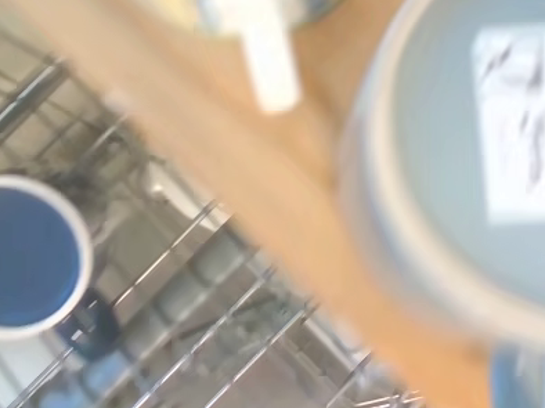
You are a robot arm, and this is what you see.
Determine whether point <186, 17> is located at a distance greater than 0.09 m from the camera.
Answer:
Yes.
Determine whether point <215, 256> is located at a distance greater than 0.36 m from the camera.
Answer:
Yes.
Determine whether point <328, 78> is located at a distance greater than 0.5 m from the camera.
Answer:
No.
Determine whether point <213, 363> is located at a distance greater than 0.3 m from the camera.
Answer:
Yes.
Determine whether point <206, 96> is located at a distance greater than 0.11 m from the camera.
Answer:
Yes.
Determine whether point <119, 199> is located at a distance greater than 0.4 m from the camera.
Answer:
Yes.
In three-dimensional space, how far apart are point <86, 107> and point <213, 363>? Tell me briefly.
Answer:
roughly 0.179 m
